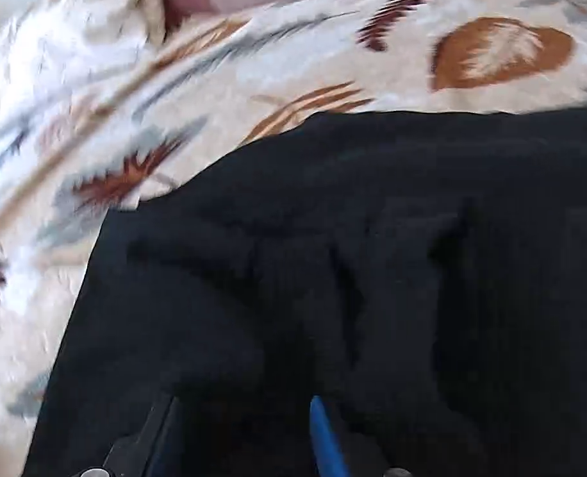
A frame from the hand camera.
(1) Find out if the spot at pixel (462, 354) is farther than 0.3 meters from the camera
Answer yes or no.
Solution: no
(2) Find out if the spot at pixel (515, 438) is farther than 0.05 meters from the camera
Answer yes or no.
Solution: yes
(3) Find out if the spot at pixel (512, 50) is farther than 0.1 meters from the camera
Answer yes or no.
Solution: yes
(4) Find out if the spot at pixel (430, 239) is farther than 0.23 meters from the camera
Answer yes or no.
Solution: no
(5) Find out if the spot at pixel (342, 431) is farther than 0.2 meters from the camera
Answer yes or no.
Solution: no
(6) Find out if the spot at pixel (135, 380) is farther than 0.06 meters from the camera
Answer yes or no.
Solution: yes
